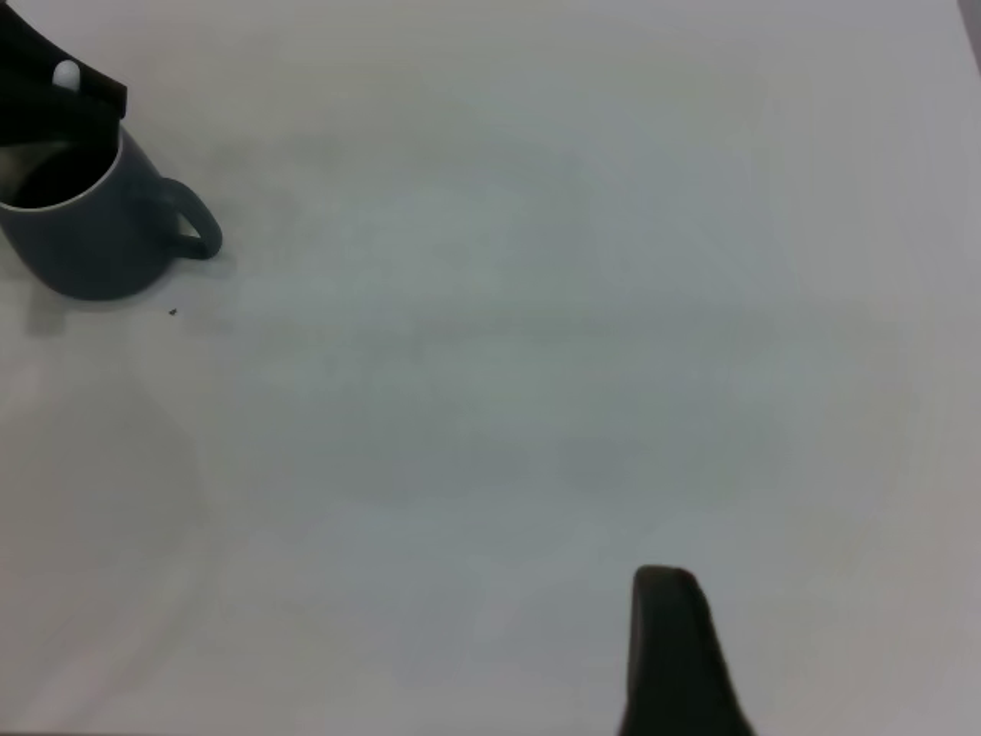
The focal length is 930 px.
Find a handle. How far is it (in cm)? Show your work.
Location: (178, 195)
Opposite edges: (184, 184), (202, 260)
Apparent size = sqrt((202 - 184)^2 + (260 - 184)^2) = 78 px
True size: about 4.3 cm
Depth = focal length * true size / apparent size = 930 * 4.3 / 78 = 51.3 cm
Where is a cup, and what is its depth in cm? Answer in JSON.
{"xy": [89, 215], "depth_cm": 46.2}
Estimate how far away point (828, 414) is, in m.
0.471
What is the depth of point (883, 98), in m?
0.571
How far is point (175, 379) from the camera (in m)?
0.490
